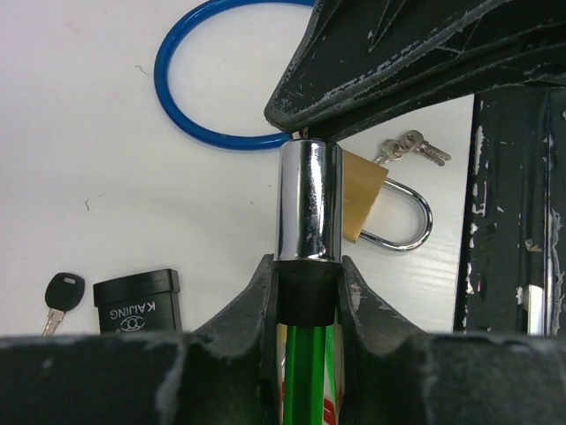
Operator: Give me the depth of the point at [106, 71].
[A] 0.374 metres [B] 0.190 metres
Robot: A
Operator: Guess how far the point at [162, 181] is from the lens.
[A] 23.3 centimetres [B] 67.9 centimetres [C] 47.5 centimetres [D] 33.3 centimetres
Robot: D
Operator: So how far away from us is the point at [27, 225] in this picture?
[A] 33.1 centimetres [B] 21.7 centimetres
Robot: A
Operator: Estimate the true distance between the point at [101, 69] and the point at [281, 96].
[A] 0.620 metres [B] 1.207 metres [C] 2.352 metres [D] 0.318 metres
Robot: D
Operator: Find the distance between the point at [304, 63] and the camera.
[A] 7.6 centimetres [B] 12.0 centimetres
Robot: B
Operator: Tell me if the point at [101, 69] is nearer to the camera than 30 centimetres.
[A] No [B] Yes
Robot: A
